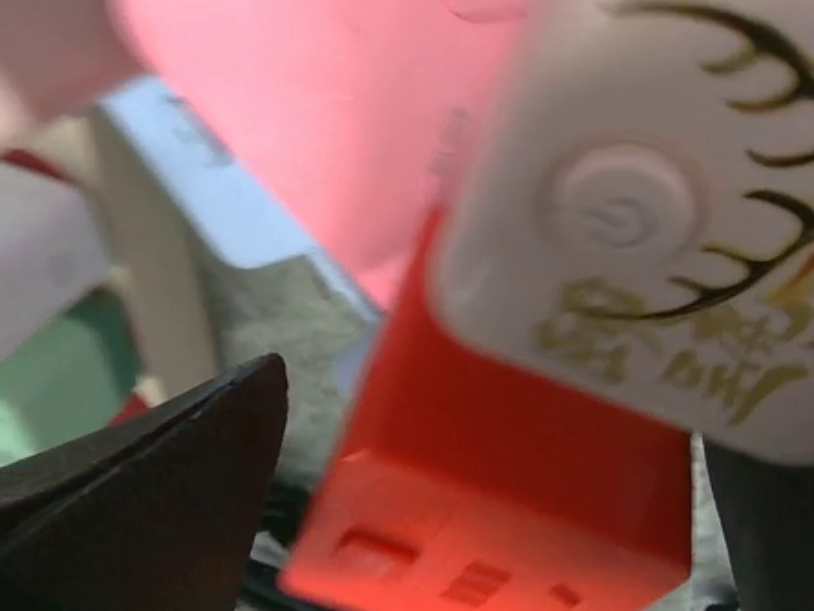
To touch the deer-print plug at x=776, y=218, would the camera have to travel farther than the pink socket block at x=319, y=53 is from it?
no
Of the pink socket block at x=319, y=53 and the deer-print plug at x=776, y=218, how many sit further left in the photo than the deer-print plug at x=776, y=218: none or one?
one
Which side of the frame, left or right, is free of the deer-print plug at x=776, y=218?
left
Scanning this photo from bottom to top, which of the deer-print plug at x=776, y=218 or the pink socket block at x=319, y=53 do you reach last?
the pink socket block
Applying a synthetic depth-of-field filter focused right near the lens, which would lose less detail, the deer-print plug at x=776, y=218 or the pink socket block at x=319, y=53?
the deer-print plug
